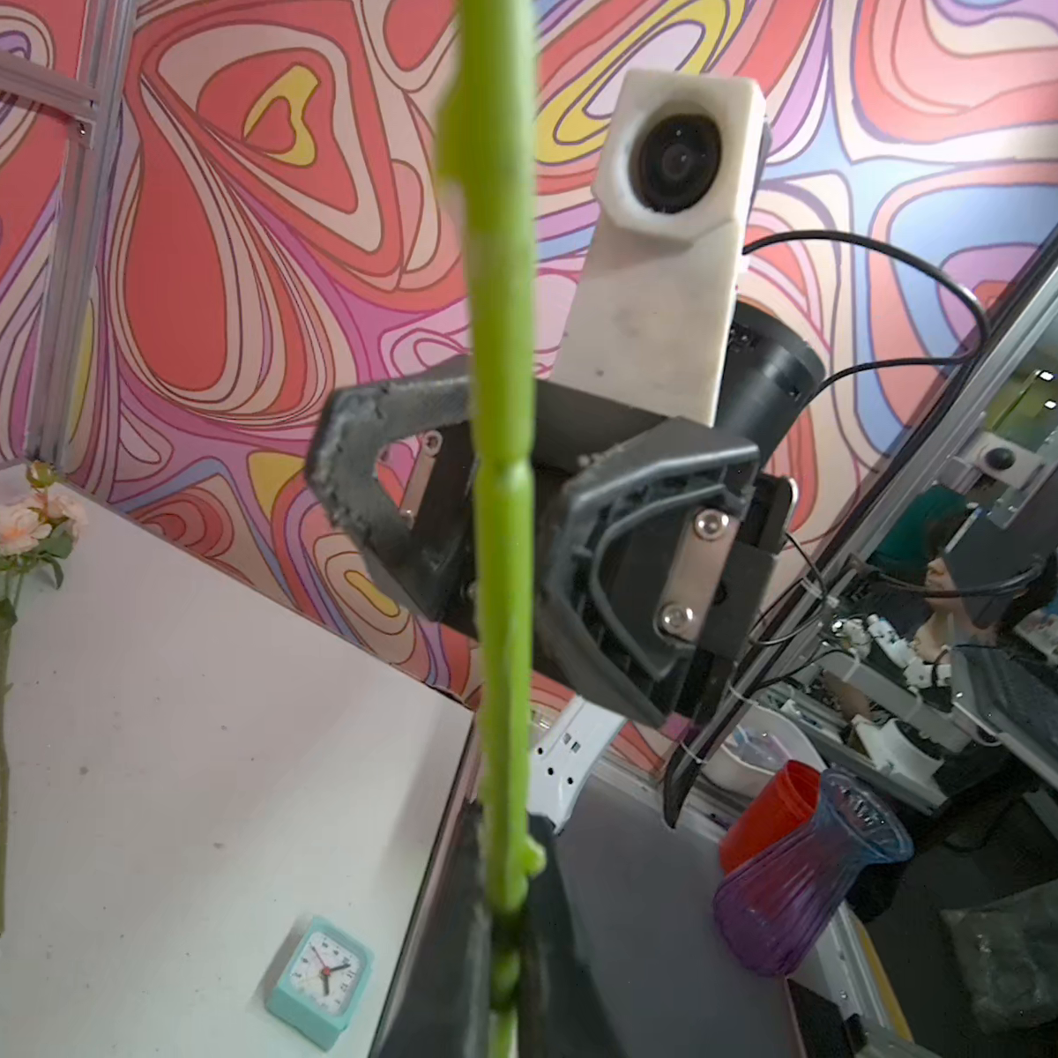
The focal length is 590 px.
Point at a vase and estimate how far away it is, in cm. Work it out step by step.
Position in the image: (782, 894)
Endpoints: (731, 950), (879, 802)
Size in pixels = √((879 − 731)² + (950 − 802)²) = 209 px
Real size ≈ 23.1 cm
Distance = focal length × real size / size in pixels = 590 × 23.1 / 209 = 65.2 cm
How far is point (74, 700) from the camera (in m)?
0.575
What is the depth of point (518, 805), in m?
0.071
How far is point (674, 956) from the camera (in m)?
0.649
